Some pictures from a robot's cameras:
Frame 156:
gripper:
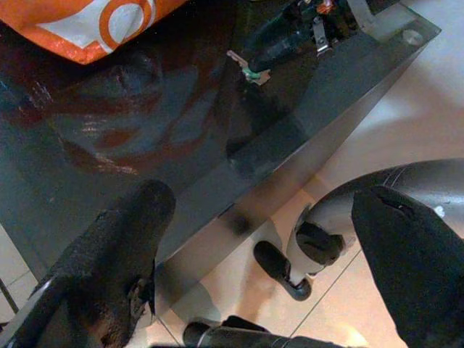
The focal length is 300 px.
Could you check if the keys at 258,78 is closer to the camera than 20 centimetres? No
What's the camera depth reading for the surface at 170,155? 25.2 centimetres
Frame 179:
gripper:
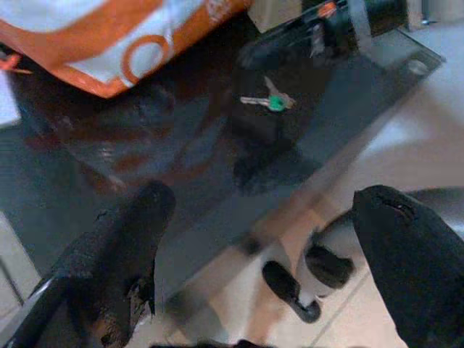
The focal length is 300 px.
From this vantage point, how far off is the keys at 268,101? 31.5 centimetres
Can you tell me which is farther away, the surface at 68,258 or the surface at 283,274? The surface at 283,274
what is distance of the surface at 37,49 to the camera 25.8 centimetres
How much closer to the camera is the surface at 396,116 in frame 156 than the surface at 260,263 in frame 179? 28.1 centimetres
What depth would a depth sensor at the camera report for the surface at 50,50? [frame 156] 27.0 centimetres
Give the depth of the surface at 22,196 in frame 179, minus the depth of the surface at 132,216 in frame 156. 17.4 centimetres
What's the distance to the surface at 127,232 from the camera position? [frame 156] 7.0 centimetres
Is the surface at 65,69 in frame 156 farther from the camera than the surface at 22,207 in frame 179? Yes
